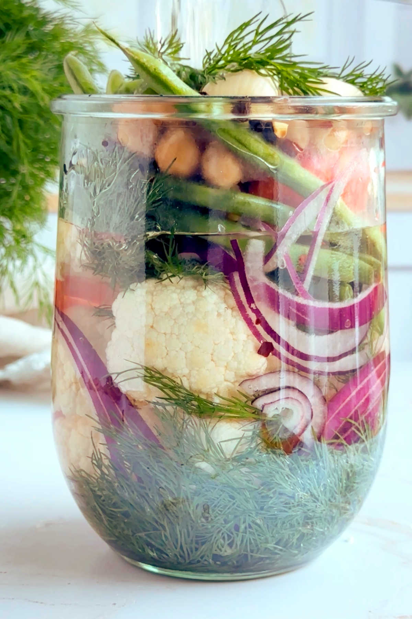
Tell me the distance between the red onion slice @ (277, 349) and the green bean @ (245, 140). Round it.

Roughly 6 centimetres.

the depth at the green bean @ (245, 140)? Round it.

Roughly 35 centimetres.

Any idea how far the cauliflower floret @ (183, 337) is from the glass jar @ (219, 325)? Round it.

Roughly 1 centimetre.

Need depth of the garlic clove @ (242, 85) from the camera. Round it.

Roughly 36 centimetres.

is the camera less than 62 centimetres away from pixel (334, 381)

Yes.

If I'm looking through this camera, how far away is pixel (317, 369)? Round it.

Roughly 36 centimetres.

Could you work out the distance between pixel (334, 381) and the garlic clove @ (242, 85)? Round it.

Roughly 9 centimetres.

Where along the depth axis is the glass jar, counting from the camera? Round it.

Roughly 35 centimetres.

